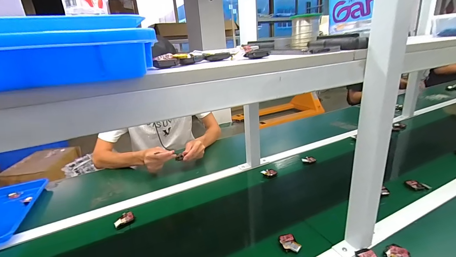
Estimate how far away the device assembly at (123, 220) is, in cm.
65.3
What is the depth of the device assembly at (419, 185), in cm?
69.8
